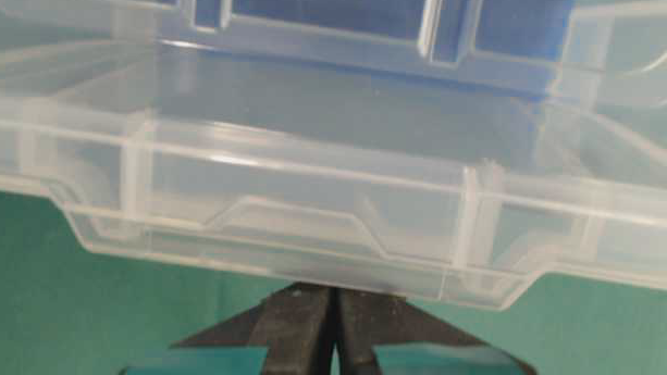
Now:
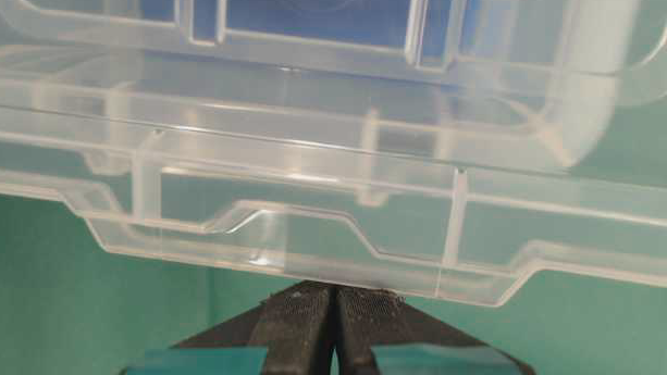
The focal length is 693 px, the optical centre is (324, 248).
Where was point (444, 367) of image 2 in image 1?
on the gripper
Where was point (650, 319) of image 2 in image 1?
out of view
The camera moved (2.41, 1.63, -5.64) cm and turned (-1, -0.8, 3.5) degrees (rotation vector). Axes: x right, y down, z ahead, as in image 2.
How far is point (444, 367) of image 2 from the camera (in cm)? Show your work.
Match in image 1: it moves with the camera, so can't triangulate
Depth by eye ~ 8.6 cm
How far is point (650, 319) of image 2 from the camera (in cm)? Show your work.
Match in image 1: out of view, so can't triangulate
Depth by eye ~ 36.2 cm
